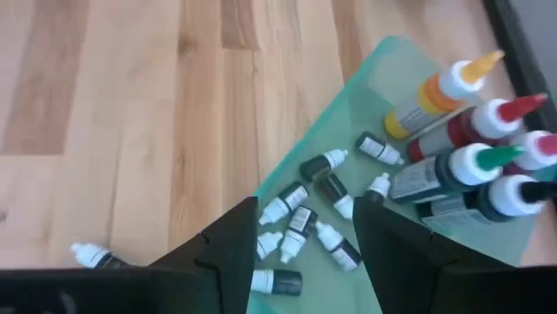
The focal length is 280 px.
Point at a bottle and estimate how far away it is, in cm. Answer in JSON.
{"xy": [449, 87], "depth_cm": 21.7}
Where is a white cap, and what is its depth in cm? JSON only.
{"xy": [509, 204], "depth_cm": 19.1}
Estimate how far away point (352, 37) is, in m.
0.33
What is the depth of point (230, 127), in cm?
27.0
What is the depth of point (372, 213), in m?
0.09
